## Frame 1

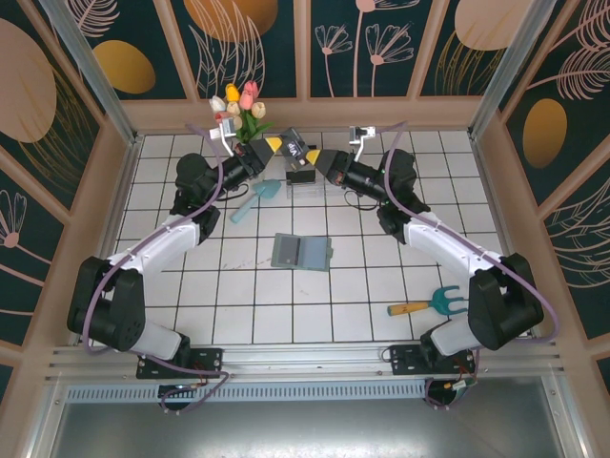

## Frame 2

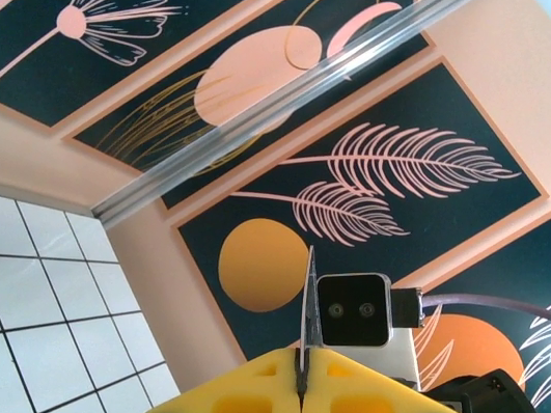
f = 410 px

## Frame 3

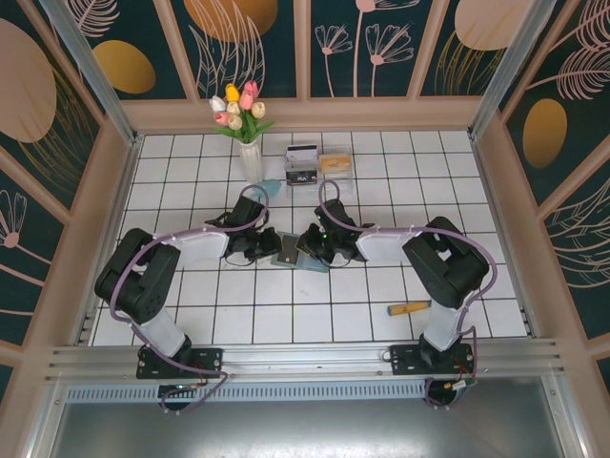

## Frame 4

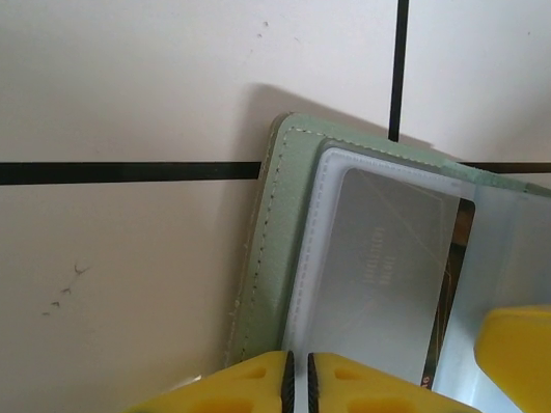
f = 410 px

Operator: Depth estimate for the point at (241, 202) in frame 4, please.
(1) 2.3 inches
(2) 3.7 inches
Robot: (2)
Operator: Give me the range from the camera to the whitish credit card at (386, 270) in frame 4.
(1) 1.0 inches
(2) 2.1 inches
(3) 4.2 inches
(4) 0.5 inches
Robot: (3)
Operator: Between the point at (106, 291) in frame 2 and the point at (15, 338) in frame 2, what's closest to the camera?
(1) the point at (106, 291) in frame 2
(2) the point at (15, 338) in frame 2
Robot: (2)
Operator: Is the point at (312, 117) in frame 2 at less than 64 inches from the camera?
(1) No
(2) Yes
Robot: (2)
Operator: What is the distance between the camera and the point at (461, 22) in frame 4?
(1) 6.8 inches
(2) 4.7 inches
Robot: (2)
